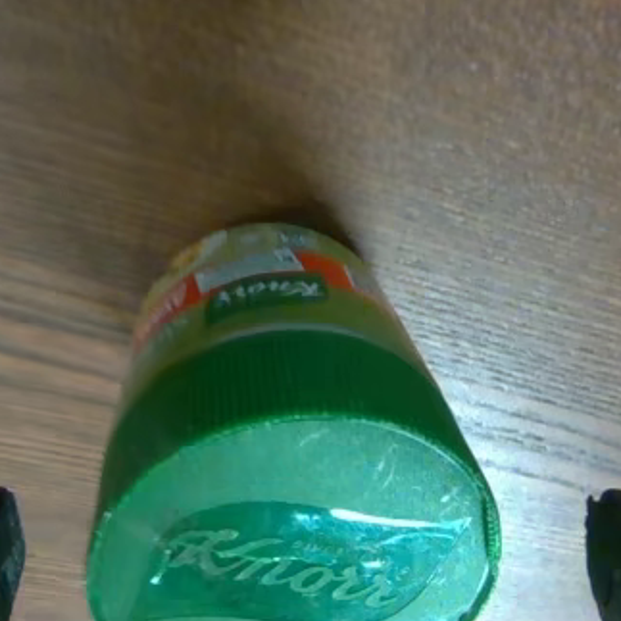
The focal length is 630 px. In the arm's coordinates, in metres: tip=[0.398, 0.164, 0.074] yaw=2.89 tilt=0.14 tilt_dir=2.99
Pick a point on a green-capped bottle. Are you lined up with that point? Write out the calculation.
Green-capped bottle: pixel (295, 527)
Going straight down, the gripper lands at: (294, 526)
Gap right in the image: about 0.000 m
Gap up in the image: about 0.002 m
Image right, in the arm's axes = (cos(yaw), sin(yaw)) = (cos(2.89), sin(2.89)) = (-0.969, 0.249)
Image up, in the arm's axes = (-sin(yaw), cos(yaw)) = (-0.249, -0.969)
Move = gap right * image right + gap up * image up = 0.000 * (-0.969, 0.249) + 0.002 * (-0.249, -0.969) = (0.000, -0.002) m
Target = tip + move = (0.398, 0.164) + (0.000, -0.002) = (0.398, 0.162) m
Length of the move = sqrt(0.000^2 + (-0.002)^2) = 0.002 m
Lined up (within 0.02 m)? 0.002 < 0.02, so yes
